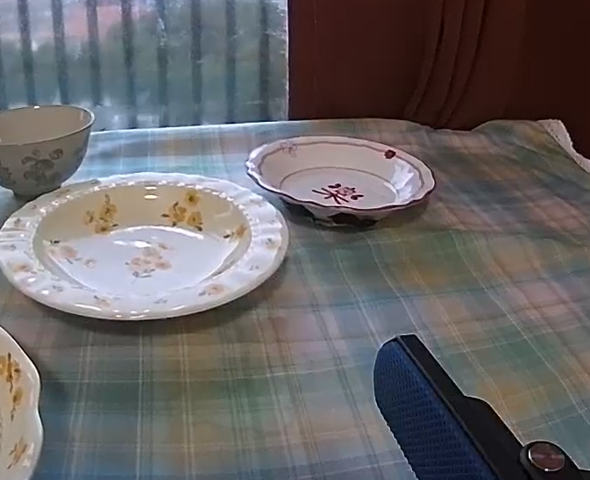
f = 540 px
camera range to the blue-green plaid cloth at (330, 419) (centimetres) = 27.2
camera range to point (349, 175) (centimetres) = 53.4
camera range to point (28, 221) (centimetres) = 35.6
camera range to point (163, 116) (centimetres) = 78.9
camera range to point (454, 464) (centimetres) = 8.3
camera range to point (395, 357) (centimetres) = 10.8
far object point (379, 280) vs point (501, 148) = point (501, 148)
